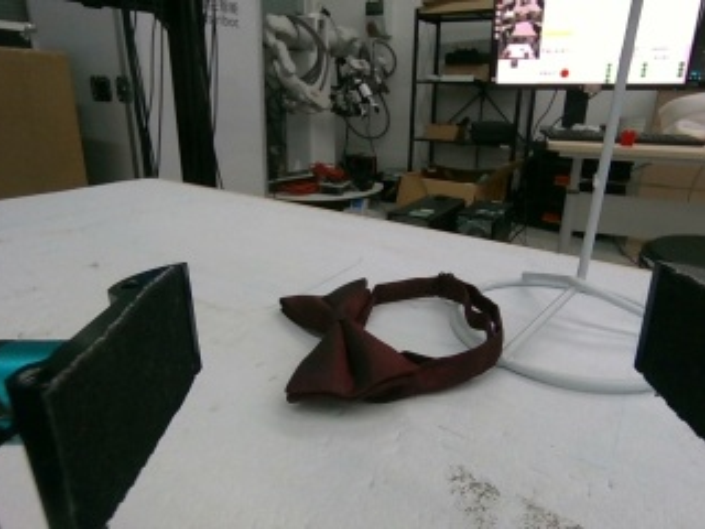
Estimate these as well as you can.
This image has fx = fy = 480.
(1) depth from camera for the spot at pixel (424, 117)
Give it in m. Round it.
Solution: 3.4 meters from the camera.
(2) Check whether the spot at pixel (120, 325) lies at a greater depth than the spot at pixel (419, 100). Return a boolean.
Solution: false
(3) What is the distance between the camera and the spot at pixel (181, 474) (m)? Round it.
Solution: Looks like 0.2 meters.
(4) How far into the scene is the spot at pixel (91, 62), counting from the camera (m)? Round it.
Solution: The spot at pixel (91, 62) sits about 2.1 meters away.
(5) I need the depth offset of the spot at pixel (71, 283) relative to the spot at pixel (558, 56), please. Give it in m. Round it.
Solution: That's about -1.2 meters.
